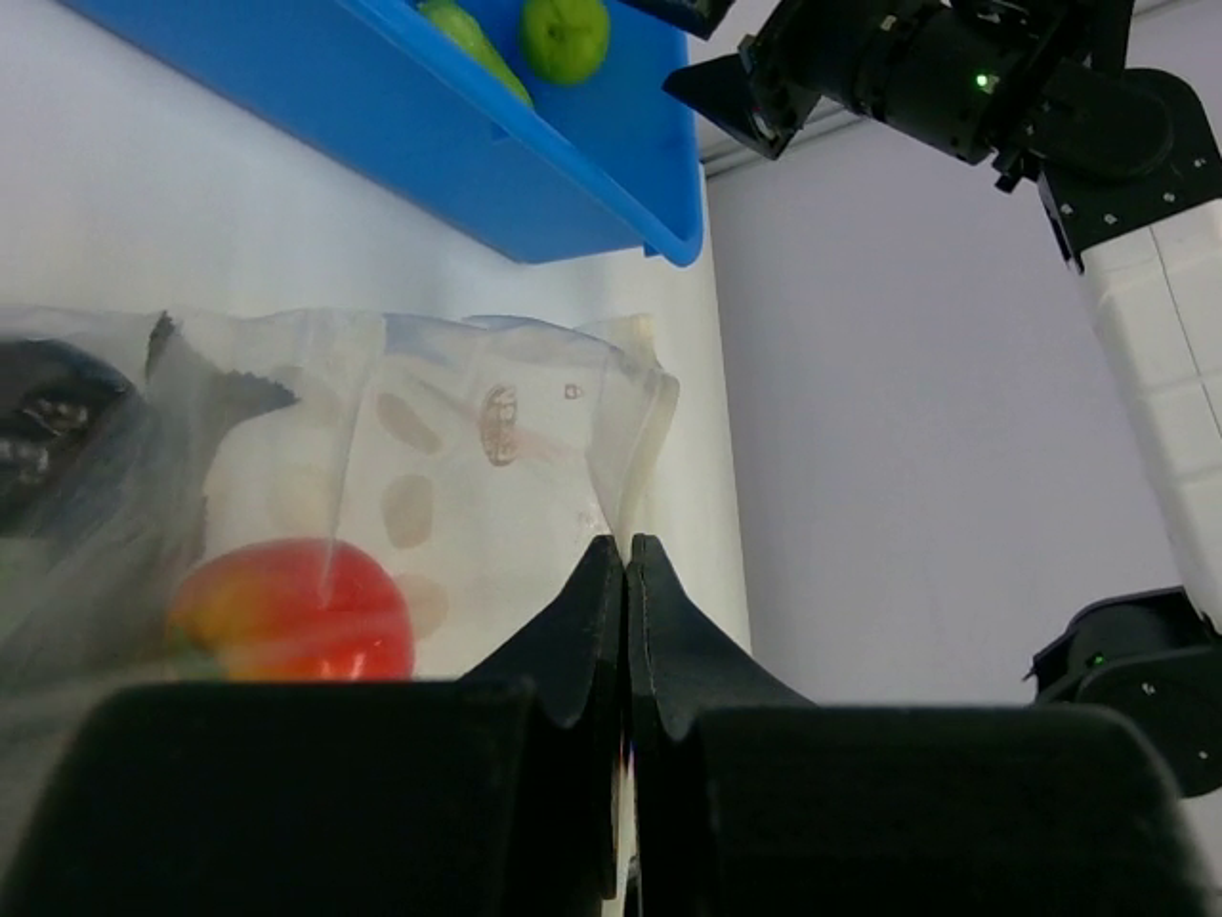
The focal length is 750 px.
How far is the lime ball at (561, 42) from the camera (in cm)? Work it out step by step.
Physical span ≈ 6.2 cm
Edges: (522, 42), (608, 42)
Apparent span = 608 − 522 = 86 px
Distance = focal length × physical span ÷ apparent span = 750 × 6.2 ÷ 86 = 54.1 cm
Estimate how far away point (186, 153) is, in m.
0.332
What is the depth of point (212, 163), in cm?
34.4
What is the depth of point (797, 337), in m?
0.850
